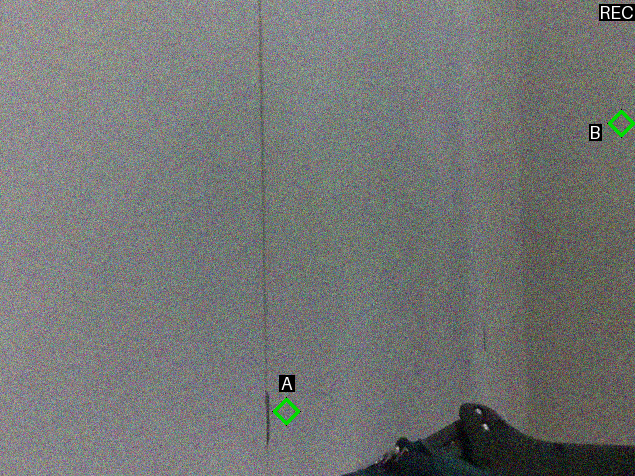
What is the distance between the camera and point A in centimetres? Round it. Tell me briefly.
Roughly 74 cm.
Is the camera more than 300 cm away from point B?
Nope
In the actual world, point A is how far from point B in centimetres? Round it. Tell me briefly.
Estimated: 127 cm.
